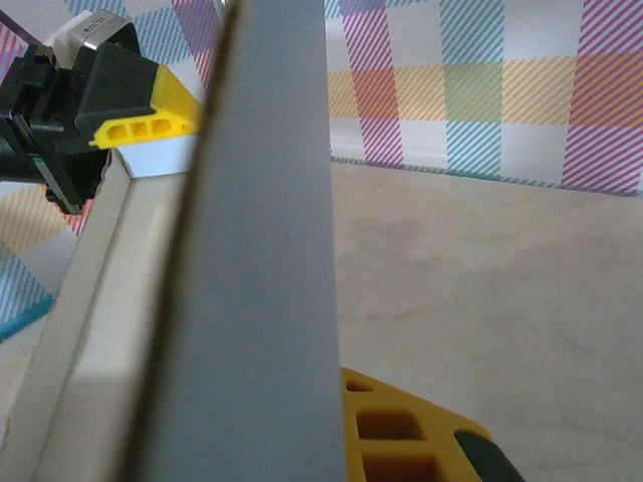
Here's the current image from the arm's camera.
> Compared with the spot at (455, 94), is the spot at (401, 302) closer to the camera?
Yes.
> How far does the spot at (381, 198) lie from the point of view of this shot?
641 mm.
> Estimate the distance from the camera to the spot at (572, 287).
402 mm.
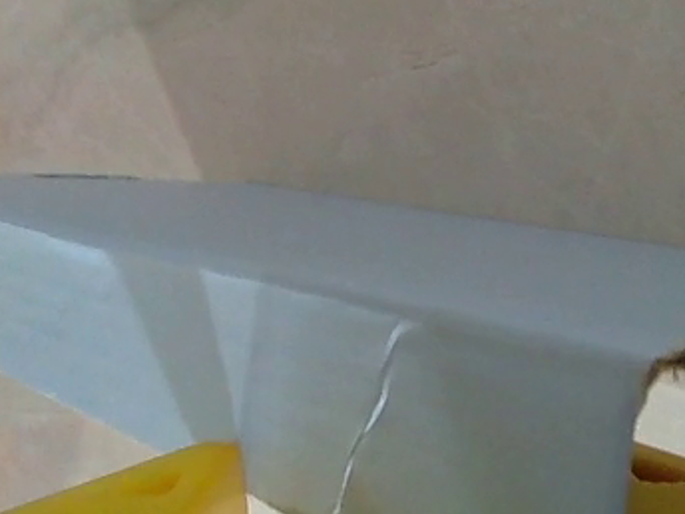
> Compared with the spot at (526, 98), is the spot at (78, 261) closer to the camera?
Yes.
> How far does the spot at (277, 281) lie from the point of view of this shot?
92 mm.
> Estimate the distance from the camera to the spot at (508, 317).
75 mm.
